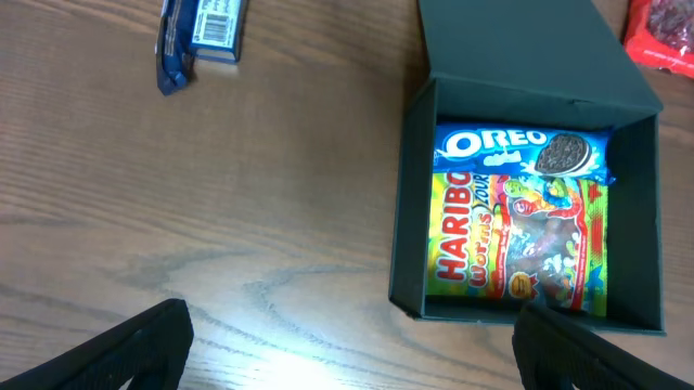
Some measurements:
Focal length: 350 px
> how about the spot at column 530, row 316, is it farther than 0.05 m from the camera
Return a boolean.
true
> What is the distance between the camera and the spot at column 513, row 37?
~31.4 cm
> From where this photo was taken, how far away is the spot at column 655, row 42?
~36.2 cm
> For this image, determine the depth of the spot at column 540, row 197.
~33.3 cm
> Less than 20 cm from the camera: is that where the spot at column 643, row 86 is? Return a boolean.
false
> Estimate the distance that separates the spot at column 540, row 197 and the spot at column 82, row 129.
~42.2 cm
